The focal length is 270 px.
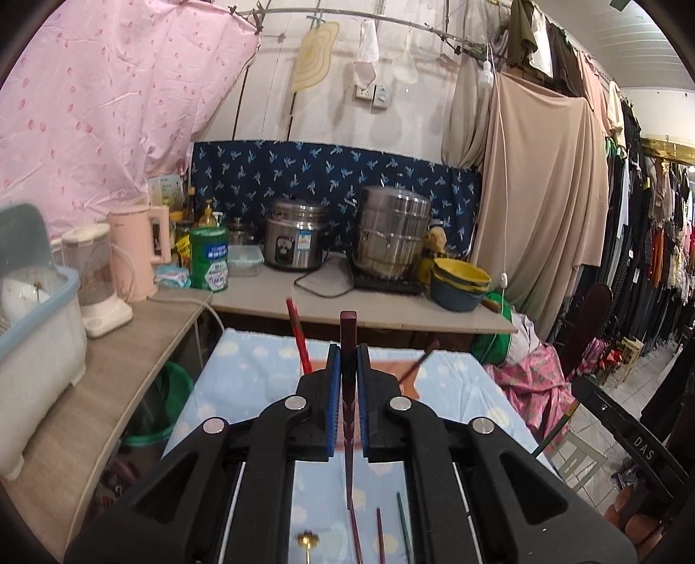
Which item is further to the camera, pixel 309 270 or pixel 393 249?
pixel 309 270

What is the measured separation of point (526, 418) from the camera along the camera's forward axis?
2.322 ft

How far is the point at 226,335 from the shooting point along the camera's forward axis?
23.51 inches

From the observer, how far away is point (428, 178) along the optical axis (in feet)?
3.920

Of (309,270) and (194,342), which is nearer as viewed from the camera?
(194,342)

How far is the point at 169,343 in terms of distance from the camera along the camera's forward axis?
0.454 m

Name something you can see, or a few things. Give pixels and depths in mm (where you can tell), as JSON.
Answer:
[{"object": "rice cooker", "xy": [293, 239], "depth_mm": 951}, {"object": "dark red chopstick", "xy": [348, 347], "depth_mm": 116}, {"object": "gold spoon", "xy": [307, 542]}, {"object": "steel steamer pot", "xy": [393, 234], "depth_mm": 895}]

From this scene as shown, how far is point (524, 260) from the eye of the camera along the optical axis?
1219 mm

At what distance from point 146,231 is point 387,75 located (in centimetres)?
130.4

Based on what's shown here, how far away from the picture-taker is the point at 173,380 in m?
0.637

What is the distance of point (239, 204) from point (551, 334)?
1.717 metres

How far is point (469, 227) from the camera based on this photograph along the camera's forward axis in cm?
119.3

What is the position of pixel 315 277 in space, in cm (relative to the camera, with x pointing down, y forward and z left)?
(-1.6, 100.4, 12.5)

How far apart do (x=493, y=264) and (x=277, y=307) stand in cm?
106.1

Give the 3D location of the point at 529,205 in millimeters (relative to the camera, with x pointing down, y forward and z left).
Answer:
(-384, 1086, -915)

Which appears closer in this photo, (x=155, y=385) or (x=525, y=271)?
(x=155, y=385)

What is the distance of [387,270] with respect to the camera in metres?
0.960

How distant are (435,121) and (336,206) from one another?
732 millimetres
